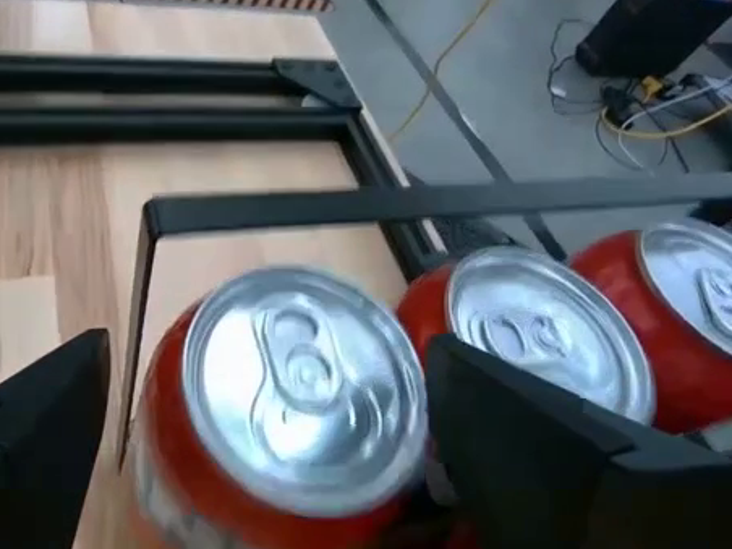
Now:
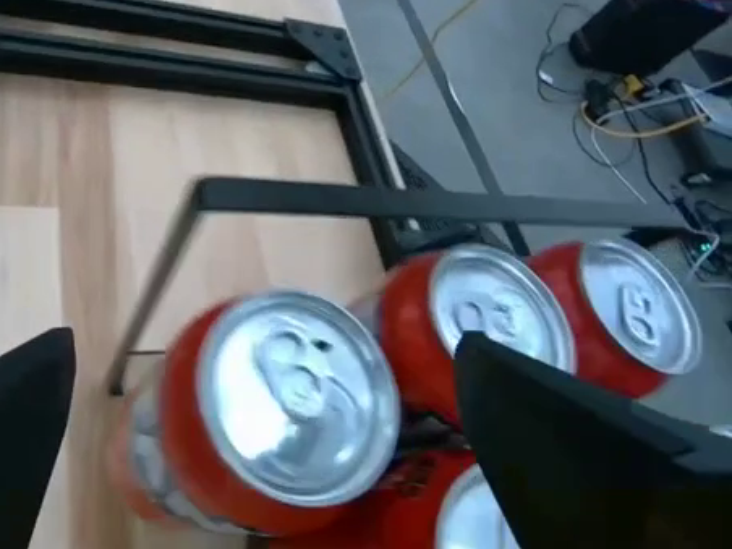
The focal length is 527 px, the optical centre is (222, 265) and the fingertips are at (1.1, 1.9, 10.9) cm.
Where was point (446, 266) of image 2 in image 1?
[464, 277]
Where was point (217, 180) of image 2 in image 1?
[177, 200]
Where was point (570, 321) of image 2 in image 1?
[636, 324]
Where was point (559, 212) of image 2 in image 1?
[596, 195]
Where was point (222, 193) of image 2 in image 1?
[184, 213]
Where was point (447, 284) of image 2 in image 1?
[470, 298]
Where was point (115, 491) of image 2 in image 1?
out of view
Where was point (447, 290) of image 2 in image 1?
[471, 306]
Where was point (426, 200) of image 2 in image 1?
[433, 198]
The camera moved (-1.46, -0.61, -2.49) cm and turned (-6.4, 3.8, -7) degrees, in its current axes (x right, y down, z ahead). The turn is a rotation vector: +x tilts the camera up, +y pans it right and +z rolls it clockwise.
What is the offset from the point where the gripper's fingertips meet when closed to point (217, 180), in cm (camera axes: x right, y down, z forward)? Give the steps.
In image 1: (177, 200)
Lens distortion: small
Corrected for the turn = (177, 200) rotated by (6.4, -3.8, 7) degrees = (152, 131)
Disparity in x = 152 − 217 = -65 px
Pixels from centre = 152 − 222 = -70 px
Depth = (focal length × move right − pixels from centre × move ahead) ÷ disparity = (527 × (-1.46) − (-70) × (-2.49)) ÷ (-65) = (-769.42 − 174.3) ÷ (-65) = -943.72 ÷ (-65) = 14.5 cm
Right of the camera = (x − centre x) × depth ÷ focal length = (217 − 222) × 14.5 ÷ 527 = -0.1 cm
Down from the camera = (y − centre y) × depth ÷ focal length = (180 − 265) × 14.5 ÷ 527 = -2.3 cm
Offset = (right, down, depth) − fingertips = (-0.1, -2.3, 14.5) − (1.1, 1.9, 10.9) = (-1.2, -4.2, 3.6) cm
Between the fingers? no
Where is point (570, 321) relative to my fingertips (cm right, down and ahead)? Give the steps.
In image 1: (636, 324)
Lens distortion: small
Corrected for the turn = (636, 324) rotated by (6.4, -3.8, 7) degrees = (572, 309)
Disparity in y = 309 − 321 = -12 px
Pixels from centre = 309 − 265 = 44 px
Depth = (focal length × move down − pixels from centre × move ahead) ÷ disparity = (527 × (-0.61) − 44 × (-2.49)) ÷ (-12) = (-321.47 − (-109.56)) ÷ (-12) = -211.91 ÷ (-12) = 17.7 cm
Right of the camera ≈ 11.9 cm
Down from the camera ≈ 1.9 cm
Offset = (right, down, depth) − fingertips = (11.9, 1.9, 17.7) − (1.1, 1.9, 10.9) = (10.8, 0.0, 6.8) cm
Between the fingers? no
